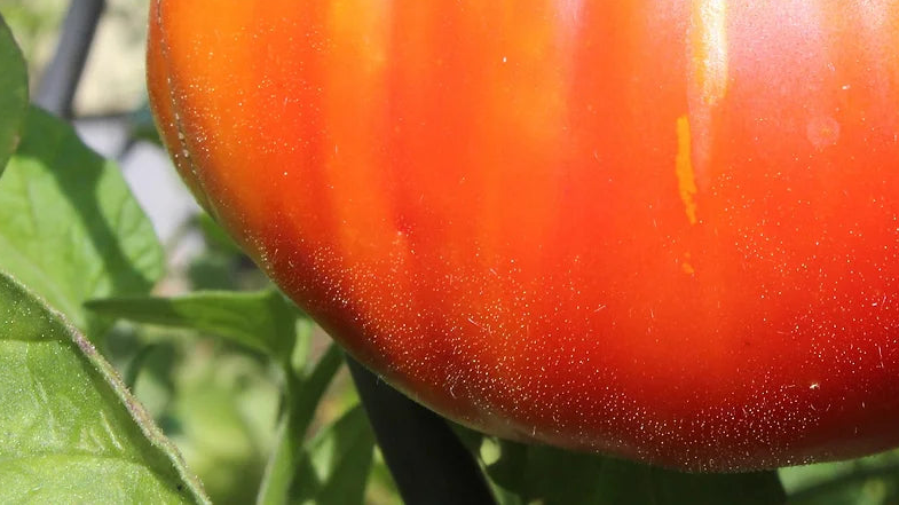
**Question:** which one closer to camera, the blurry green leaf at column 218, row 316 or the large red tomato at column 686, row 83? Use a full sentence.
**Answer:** Between the blurry green leaf at column 218, row 316 and the large red tomato at column 686, row 83, the one closer to the camera is the large red tomato.

